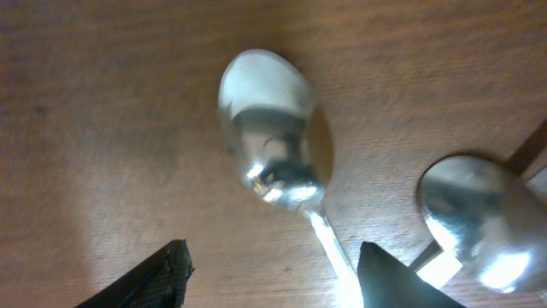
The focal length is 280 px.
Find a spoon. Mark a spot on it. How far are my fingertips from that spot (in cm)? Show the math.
Where the fingertips would meet: at (270, 255), depth: about 9.5 cm
Spoon: at (272, 118), depth: about 10.9 cm
Ahead = object depth - fingertip depth = 10.9 - 9.5 = 1.4 cm
Right of the fingertips: about 0.1 cm
Down from the fingertips: about -4.8 cm
Total distance = sqrt(ahead^2 + right^2 + down^2) = sqrt(1.4^2 + 0.1^2 + (-4.8)^2) = 5.0 cm
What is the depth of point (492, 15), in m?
0.105
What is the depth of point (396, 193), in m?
0.123
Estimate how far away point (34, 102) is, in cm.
12.1
